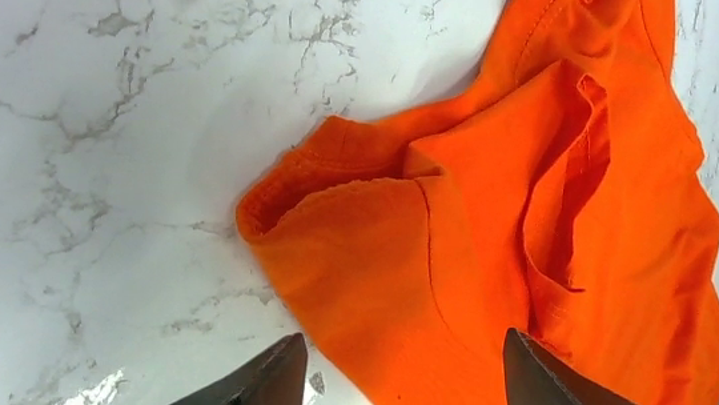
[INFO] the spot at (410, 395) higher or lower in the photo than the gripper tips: lower
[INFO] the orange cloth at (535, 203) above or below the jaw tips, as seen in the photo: above
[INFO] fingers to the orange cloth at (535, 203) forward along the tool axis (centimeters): 12.2
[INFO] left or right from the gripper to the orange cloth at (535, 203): right
